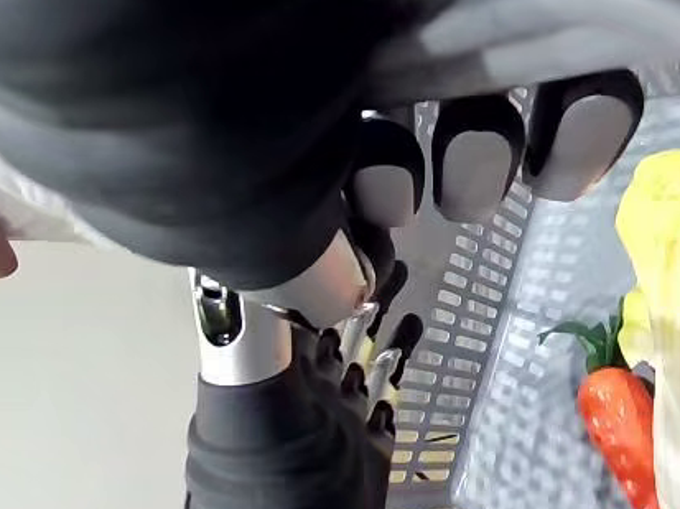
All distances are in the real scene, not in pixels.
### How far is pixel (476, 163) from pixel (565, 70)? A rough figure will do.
approximately 29 mm

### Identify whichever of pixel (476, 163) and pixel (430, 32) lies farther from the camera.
pixel (476, 163)

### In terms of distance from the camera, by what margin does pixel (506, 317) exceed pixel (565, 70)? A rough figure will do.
approximately 309 mm

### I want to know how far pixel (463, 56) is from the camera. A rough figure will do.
approximately 66 mm

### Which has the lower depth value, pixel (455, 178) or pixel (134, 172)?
pixel (134, 172)

